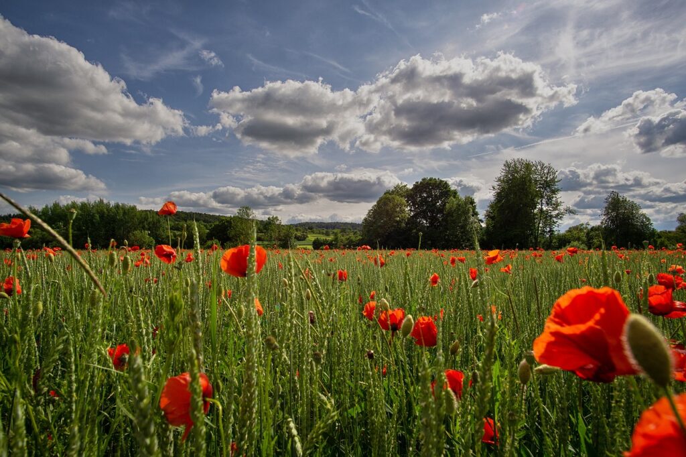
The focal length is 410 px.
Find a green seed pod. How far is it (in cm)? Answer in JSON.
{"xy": [648, 349], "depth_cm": 12.6}
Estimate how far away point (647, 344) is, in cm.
12.6
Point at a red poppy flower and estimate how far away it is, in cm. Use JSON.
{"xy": [586, 334], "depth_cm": 19.8}
